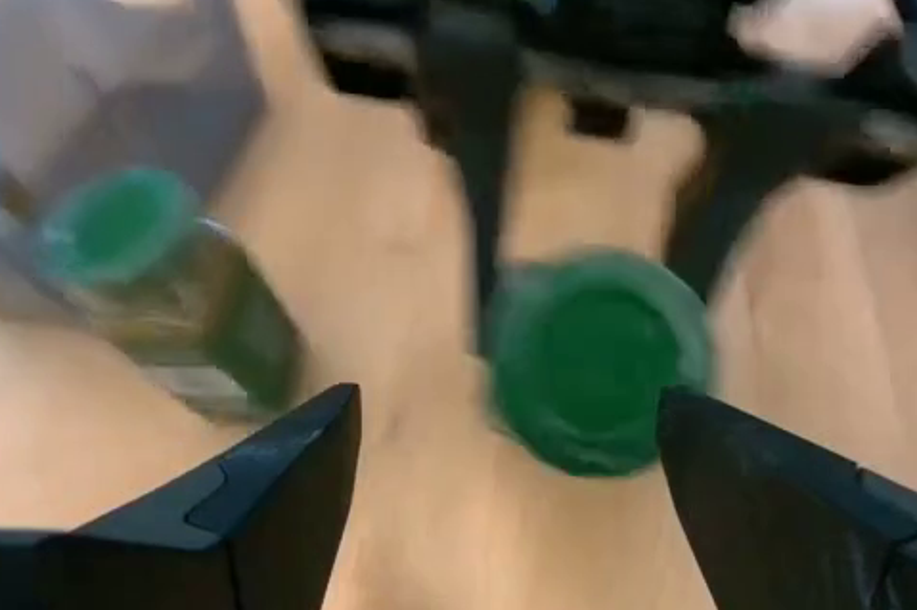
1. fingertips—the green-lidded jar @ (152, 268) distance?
11.7 cm
